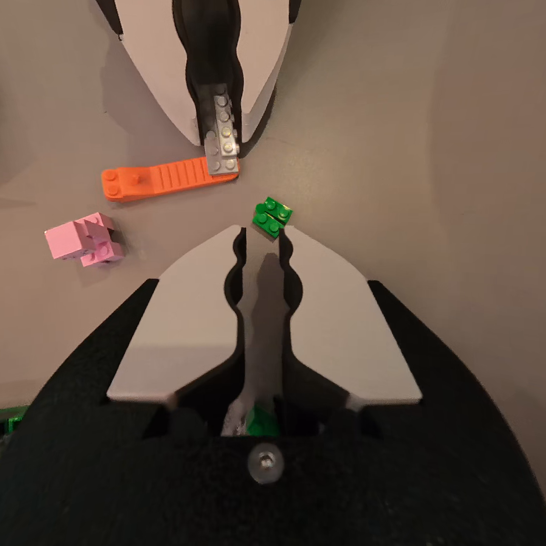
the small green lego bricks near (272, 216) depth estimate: 16.5 centimetres
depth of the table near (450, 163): 17.7 centimetres
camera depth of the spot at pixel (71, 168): 16.2 centimetres
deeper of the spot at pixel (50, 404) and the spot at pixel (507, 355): the spot at pixel (507, 355)
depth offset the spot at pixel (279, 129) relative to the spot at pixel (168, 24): 5.8 centimetres
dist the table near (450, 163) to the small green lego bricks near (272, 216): 10.9 centimetres
